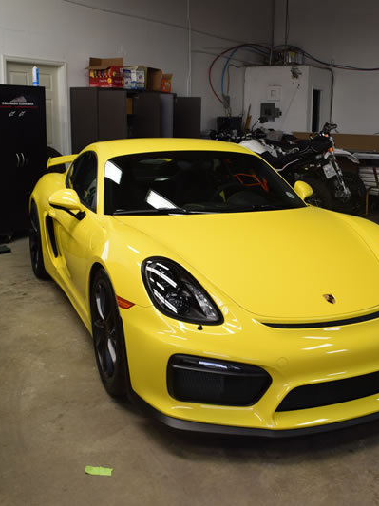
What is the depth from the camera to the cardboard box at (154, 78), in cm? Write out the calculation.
Edge pixels: (154, 67), (154, 91)
Physical size across the view ≈ 31.8 cm
Size in the image = 91 - 67 = 24 px
Focal length ≈ 580 px
Depth = focal length × physical size / size in the image = 580 × 31.8 / 24 = 768.5 cm
